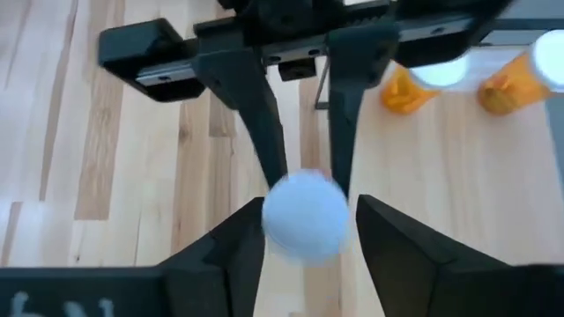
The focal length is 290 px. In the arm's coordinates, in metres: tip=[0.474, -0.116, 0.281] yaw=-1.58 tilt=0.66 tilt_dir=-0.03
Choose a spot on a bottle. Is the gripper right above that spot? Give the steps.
Bottle: at (527, 80)
Spot straight below the gripper: (313, 208)
Error right in the picture ≈ 0.174 m
Error up in the picture ≈ 0.108 m
Picture right, in the arm's axes = (cos(yaw), sin(yaw)) = (cos(-1.58), sin(-1.58)) = (-0.009, -1.000)
Picture up, in the arm's axes = (-sin(yaw), cos(yaw)) = (1.000, -0.009)
Move = error right × picture right + error up × picture up = 0.174 × (-0.009, -1.000) + 0.108 × (1.000, -0.009) = (0.106, -0.175) m
New position = tip + move = (0.474, -0.116) + (0.106, -0.175) = (0.580, -0.291) m
Distance to move = √(0.106² + (-0.175)²) = 0.205 m
Lined up (within 0.02 m)? 0.205 ≥ 0.02, so no
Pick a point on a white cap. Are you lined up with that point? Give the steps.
White cap: at (547, 49)
Spot straight below the gripper: (313, 208)
Error right in the picture ≈ 0.176 m
Error up in the picture ≈ 0.121 m
Picture right, in the arm's axes = (cos(yaw), sin(yaw)) = (cos(-1.58), sin(-1.58)) = (-0.009, -1.000)
Picture up, in the arm's axes = (-sin(yaw), cos(yaw)) = (1.000, -0.009)
Move = error right × picture right + error up × picture up = 0.176 × (-0.009, -1.000) + 0.121 × (1.000, -0.009) = (0.119, -0.177) m
New position = tip + move = (0.474, -0.116) + (0.119, -0.177) = (0.593, -0.293) m
Distance to move = √(0.119² + (-0.177)²) = 0.213 m
Lined up (within 0.02 m)? 0.213 ≥ 0.02, so no
